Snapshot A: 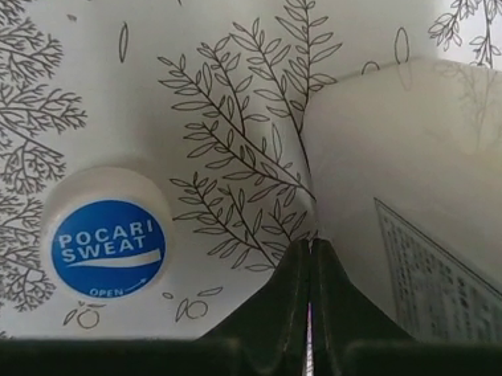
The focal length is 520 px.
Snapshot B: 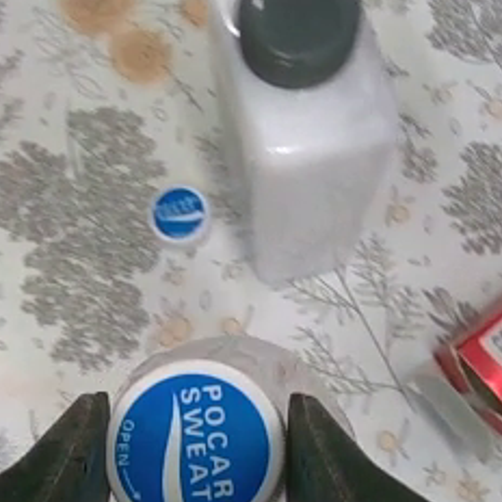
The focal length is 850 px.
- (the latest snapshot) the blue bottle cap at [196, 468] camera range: 132 mm
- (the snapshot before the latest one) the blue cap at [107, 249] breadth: 27 mm
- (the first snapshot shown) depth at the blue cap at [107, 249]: 116 mm
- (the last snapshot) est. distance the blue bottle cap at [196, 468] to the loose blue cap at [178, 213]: 274 mm
